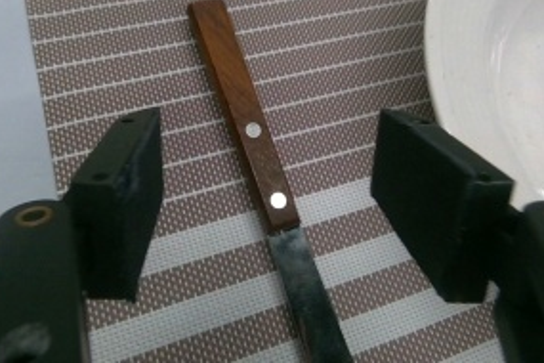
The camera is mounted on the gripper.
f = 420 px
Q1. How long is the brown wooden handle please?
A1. I make the brown wooden handle about 98 millimetres.

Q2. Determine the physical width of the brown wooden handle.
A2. About 13 millimetres.

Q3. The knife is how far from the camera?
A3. Estimated at 137 millimetres.

